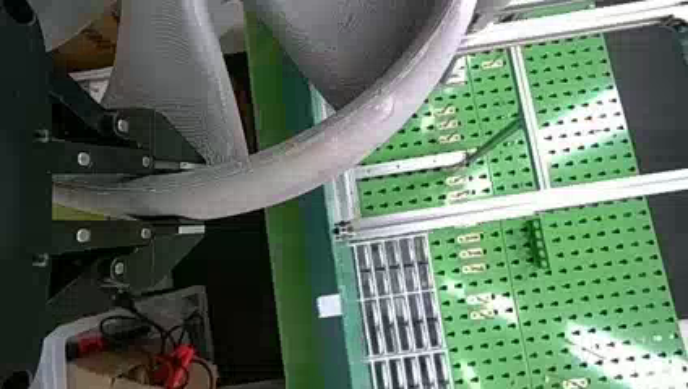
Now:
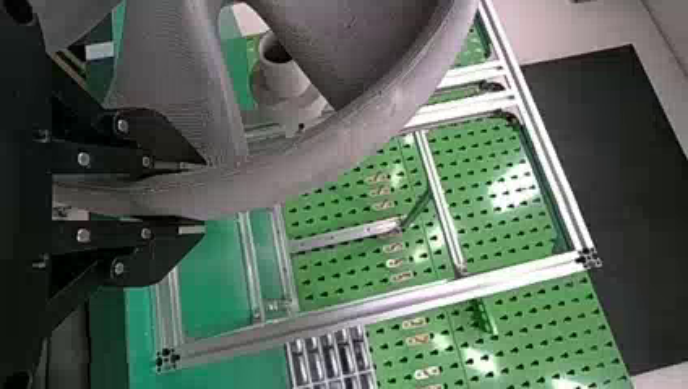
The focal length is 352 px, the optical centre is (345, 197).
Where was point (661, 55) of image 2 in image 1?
out of view
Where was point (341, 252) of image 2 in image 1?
[404, 181]
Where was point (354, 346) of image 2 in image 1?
[419, 268]
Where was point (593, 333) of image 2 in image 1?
[647, 276]
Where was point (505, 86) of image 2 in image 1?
out of view
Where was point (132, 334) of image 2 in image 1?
[327, 202]
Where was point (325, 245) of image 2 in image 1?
[389, 173]
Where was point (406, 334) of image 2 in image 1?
[462, 262]
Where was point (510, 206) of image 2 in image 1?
[579, 148]
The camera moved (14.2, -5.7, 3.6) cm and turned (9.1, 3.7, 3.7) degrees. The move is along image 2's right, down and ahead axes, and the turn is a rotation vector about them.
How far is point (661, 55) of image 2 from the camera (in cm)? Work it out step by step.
Same point in image 1: out of view, so can't triangulate
Depth by eye ≈ 152.0 cm
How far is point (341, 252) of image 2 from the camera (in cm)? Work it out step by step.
Same point in image 1: (404, 181)
Lens distortion: small
Without the rotation = (404, 181) rotated by (-9.1, -3.7, -3.7) degrees = (382, 234)
Parallax in x = 382 - 341 = 41 px
Pixels from centre = 382 - 345 = 37 px
Depth = (focal length * move right - pixels from centre * move ahead) / parallax = (352 * 14.2 - 37 * 3.6) / 41 = (4998.4 - 133.2) / 41 = 4865.2 / 41 = 118.7 cm
